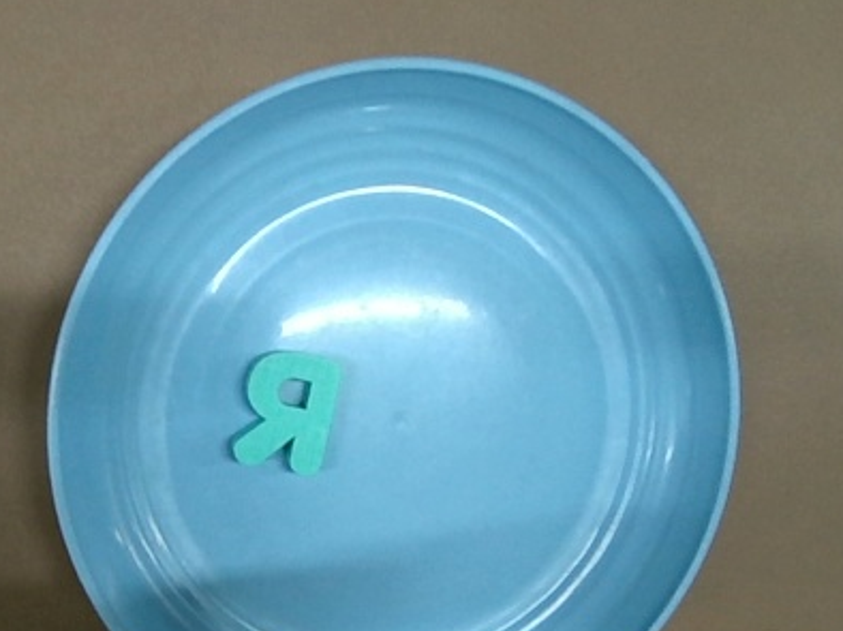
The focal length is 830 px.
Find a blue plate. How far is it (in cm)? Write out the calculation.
Position in the image: (394, 392)
Edges: (50, 412), (737, 412)
Apparent size = 737 − 50 = 687 px
Real size ≈ 19.3 cm
Distance = focal length × real size / apparent size = 830 × 19.3 / 687 = 23.3 cm
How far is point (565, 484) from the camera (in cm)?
25.8
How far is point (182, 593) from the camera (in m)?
0.234
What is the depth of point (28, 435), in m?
0.231
